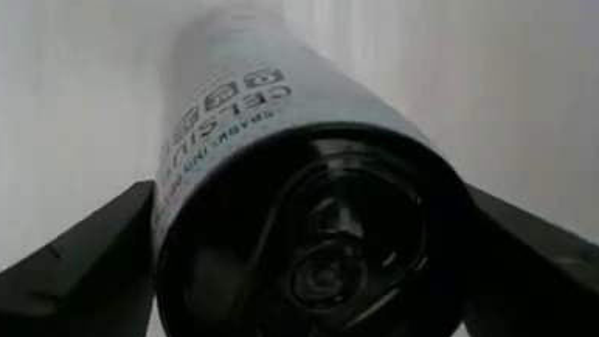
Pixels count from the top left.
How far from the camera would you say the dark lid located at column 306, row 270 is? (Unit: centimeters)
roughly 9 cm
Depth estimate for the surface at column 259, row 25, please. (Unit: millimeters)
roughly 213 mm
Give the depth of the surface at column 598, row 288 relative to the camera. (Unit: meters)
roughly 0.07 m
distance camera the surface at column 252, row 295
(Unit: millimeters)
roughly 87 mm
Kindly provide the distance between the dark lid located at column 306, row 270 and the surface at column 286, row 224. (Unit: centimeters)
roughly 1 cm
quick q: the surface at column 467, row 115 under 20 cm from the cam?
nope
